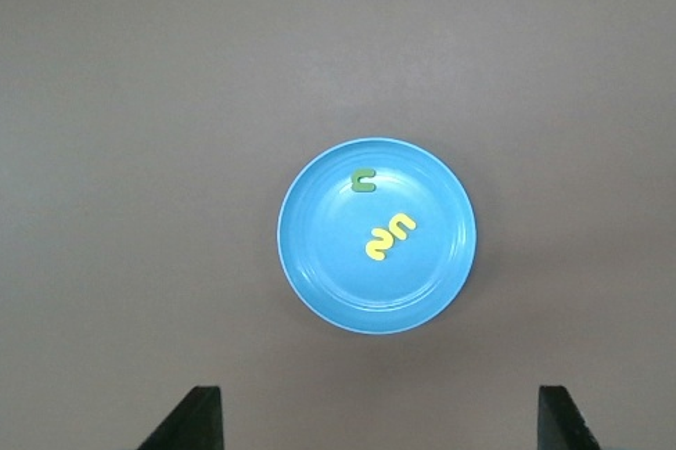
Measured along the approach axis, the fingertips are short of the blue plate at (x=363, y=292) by three hundred eighty-four millimetres.
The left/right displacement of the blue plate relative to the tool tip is forty-four millimetres left.
